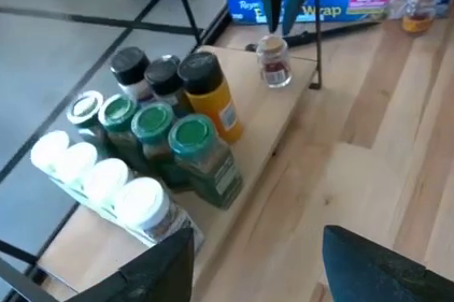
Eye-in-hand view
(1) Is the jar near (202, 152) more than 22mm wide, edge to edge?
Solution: yes
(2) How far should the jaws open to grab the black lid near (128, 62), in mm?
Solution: 41mm
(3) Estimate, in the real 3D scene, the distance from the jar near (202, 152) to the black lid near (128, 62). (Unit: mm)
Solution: 163mm
